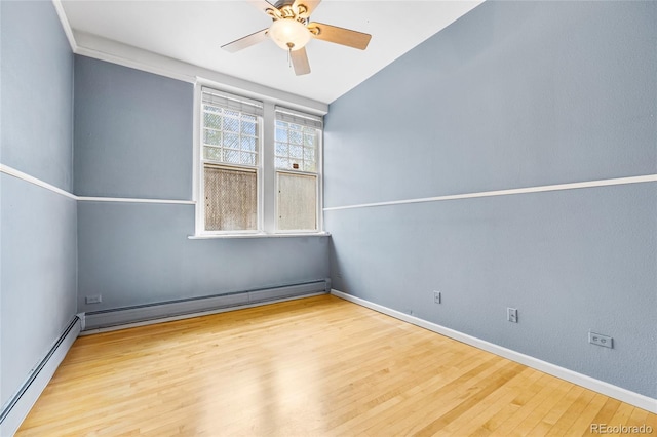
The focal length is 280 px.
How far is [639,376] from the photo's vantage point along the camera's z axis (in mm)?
1668

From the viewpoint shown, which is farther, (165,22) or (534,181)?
(165,22)

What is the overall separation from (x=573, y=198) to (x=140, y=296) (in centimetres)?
411

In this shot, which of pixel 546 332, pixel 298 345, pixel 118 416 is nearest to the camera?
pixel 118 416

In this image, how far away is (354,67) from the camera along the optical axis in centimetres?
349

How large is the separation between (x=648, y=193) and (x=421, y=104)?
1.98 m

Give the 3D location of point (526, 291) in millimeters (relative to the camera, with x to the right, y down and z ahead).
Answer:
(1546, 574, 2168)

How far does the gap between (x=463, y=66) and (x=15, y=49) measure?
3327 millimetres

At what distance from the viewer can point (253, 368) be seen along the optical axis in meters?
2.12

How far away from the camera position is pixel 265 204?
4.06 m

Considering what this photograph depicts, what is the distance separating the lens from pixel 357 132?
3945 mm

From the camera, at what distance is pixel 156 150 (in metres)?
3.26

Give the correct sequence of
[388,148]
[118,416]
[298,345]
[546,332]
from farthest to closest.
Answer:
[388,148], [298,345], [546,332], [118,416]

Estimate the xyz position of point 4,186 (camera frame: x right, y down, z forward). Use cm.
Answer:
(-170, -17, 145)

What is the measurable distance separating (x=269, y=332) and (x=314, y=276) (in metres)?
1.58

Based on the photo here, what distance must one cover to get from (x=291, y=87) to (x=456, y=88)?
231 centimetres

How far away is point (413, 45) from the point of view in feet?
10.1

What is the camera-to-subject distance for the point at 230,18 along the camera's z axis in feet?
8.64

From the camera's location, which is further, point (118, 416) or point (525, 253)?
point (525, 253)

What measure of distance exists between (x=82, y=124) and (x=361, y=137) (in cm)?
317

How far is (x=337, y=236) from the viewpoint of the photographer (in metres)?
4.32

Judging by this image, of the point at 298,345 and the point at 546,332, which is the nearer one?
the point at 546,332

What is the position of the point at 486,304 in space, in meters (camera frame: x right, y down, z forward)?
(1.38, 0.75, 2.42)
